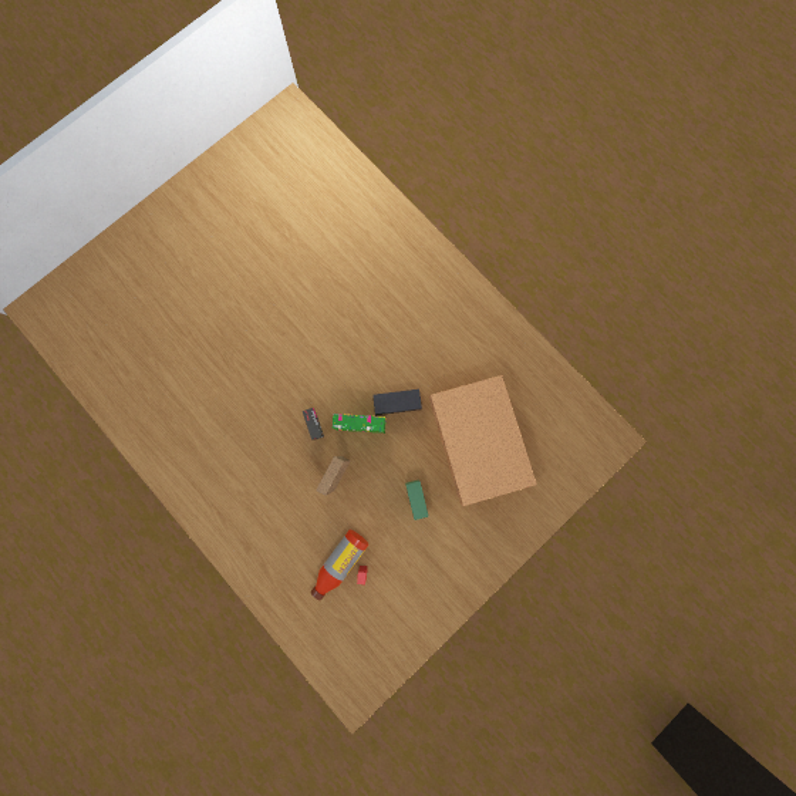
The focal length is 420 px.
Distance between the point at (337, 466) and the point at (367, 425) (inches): 4.6 inches
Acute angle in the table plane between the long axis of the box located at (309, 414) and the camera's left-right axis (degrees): 70 degrees
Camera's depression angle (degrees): 82 degrees
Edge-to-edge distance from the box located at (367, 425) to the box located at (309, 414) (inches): 1.3 inches
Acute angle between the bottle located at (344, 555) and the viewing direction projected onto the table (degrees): 34 degrees
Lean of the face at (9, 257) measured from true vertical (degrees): 0 degrees
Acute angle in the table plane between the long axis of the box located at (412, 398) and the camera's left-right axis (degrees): 7 degrees
